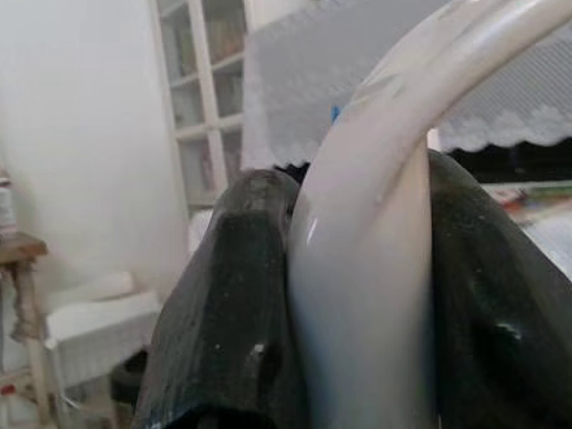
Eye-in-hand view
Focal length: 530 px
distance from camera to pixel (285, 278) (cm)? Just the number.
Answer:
7.1
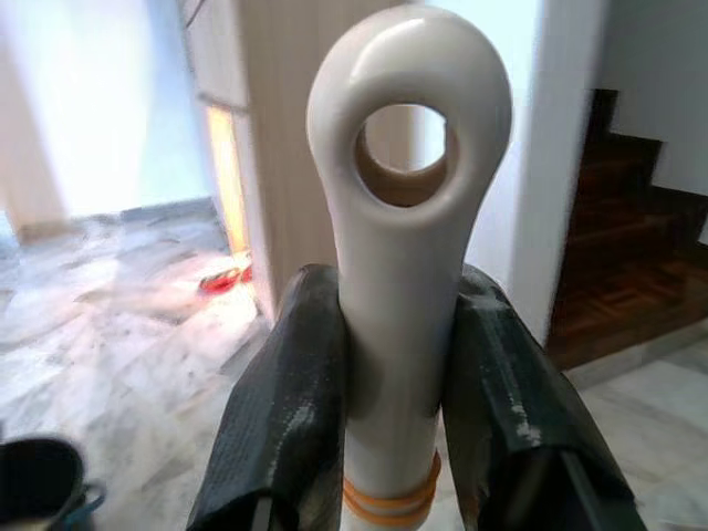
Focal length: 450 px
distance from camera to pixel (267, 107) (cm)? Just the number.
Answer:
104.3
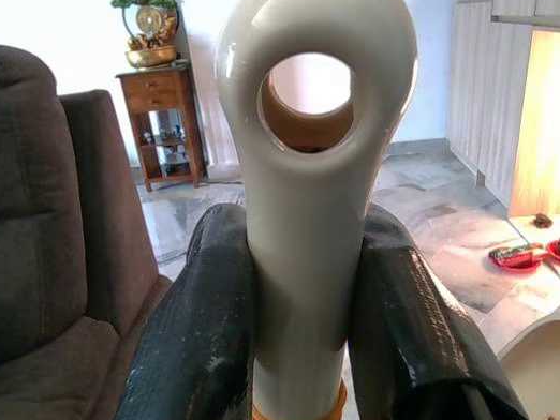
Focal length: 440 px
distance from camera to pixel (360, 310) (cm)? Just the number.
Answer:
7.5
